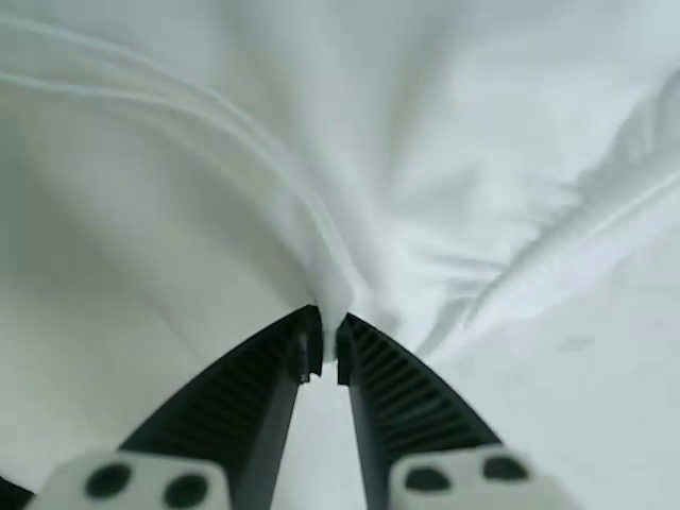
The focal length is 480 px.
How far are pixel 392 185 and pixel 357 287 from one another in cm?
3.2

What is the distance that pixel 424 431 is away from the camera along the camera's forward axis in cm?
8.8

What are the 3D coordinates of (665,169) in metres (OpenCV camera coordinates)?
(0.076, -0.021, 0.115)

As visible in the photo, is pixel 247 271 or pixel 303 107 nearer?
pixel 303 107

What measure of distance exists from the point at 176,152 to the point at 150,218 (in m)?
0.022

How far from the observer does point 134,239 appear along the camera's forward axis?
0.446 ft

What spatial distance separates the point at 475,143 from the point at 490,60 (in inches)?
0.75

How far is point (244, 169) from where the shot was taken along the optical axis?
121 mm

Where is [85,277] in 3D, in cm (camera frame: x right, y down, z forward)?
(-7.9, 0.7, 14.3)

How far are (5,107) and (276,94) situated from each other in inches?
2.65

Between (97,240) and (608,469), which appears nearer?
(97,240)

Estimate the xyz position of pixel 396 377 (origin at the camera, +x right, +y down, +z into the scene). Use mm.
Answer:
(10, 27, 104)

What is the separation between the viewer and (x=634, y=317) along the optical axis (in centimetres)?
13.9

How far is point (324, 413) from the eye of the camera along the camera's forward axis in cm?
16.7

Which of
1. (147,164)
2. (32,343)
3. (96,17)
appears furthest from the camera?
(32,343)

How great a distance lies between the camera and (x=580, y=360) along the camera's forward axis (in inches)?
5.84

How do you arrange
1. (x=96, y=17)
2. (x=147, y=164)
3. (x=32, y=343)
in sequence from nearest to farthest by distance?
(x=96, y=17), (x=147, y=164), (x=32, y=343)

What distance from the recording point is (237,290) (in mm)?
142

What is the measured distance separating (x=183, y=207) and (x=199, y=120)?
0.084 ft

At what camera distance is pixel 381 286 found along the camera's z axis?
0.134 m

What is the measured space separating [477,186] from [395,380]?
0.174 feet

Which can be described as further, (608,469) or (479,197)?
(608,469)

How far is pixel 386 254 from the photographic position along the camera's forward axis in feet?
0.429
